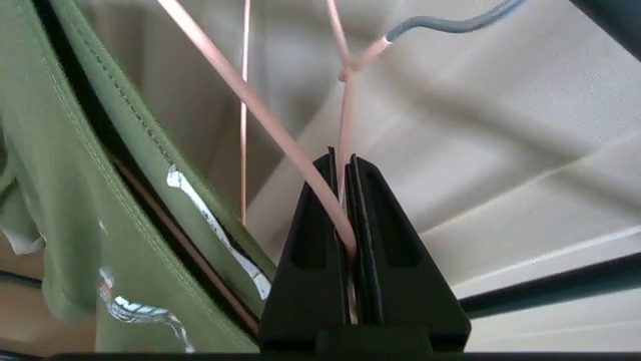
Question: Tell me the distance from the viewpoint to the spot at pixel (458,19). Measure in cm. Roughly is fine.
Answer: 31

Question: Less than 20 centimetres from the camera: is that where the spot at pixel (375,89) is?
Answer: no

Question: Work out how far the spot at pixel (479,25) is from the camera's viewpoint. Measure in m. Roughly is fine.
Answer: 0.30

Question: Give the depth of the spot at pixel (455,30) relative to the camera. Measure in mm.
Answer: 315

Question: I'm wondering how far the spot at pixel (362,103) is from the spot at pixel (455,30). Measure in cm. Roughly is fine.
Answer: 13

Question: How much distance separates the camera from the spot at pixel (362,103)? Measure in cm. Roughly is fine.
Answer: 41

